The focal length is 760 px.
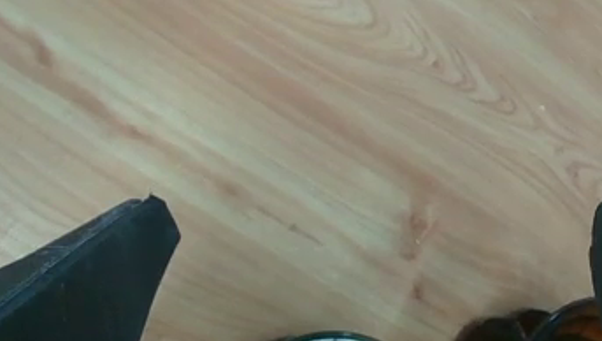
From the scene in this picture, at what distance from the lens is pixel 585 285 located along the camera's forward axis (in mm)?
440

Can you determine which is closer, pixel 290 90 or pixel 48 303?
pixel 48 303

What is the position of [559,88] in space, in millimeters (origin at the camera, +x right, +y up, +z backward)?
(161, 51, -458)

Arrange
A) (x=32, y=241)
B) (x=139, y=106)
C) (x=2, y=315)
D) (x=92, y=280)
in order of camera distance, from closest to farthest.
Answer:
(x=2, y=315)
(x=92, y=280)
(x=32, y=241)
(x=139, y=106)

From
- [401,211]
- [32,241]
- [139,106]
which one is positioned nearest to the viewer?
[32,241]

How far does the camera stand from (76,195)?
0.372 metres

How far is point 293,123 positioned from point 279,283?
0.275 feet

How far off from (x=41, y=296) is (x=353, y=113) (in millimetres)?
325

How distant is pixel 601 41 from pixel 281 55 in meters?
0.216

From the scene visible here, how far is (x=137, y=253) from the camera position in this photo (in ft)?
0.458

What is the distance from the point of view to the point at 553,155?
449mm

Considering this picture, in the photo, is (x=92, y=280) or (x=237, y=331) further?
(x=237, y=331)

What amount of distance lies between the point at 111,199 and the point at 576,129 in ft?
0.907

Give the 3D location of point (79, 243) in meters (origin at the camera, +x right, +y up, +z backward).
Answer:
(-0.033, -0.011, -0.119)

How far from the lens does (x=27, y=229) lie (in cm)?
36.3

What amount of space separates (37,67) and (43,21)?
0.023m

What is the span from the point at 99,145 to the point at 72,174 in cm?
1.9

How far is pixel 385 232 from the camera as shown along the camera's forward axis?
0.411 metres

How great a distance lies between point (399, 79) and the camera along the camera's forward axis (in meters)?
0.429

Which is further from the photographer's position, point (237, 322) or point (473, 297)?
point (473, 297)

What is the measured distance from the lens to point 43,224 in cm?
36.6

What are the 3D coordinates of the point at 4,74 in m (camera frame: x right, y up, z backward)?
(-0.139, 0.046, -0.372)

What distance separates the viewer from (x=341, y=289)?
1.310ft
